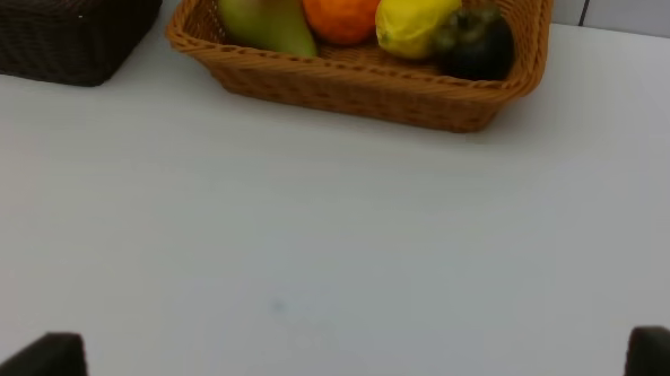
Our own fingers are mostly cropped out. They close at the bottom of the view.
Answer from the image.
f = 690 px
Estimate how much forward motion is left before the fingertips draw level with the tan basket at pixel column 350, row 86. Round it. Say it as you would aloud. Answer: Forty-one centimetres
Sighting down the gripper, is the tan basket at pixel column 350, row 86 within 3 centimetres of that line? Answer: Nope
